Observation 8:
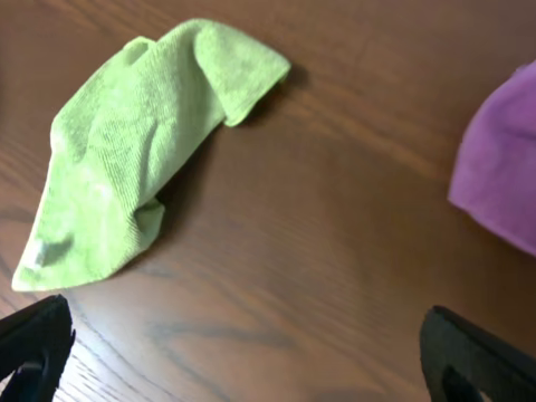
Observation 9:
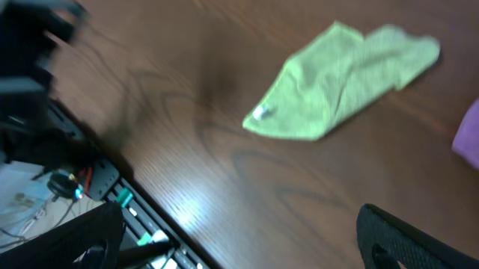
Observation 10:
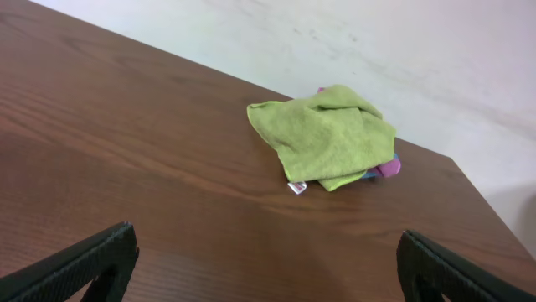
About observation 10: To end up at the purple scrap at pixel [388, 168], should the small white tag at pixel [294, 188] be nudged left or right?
Right
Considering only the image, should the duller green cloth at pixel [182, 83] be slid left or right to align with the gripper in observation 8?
Right
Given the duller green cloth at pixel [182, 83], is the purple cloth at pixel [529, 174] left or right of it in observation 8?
Right
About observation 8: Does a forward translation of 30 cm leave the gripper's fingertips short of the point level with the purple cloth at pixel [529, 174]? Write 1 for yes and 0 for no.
0
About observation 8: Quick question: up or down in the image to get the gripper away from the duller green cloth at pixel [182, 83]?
Down
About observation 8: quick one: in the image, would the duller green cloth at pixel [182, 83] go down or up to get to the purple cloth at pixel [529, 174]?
Down
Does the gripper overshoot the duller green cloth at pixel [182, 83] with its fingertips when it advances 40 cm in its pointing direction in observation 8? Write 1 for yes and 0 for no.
1
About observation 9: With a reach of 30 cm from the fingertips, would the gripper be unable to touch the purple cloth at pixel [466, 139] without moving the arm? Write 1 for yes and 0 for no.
1
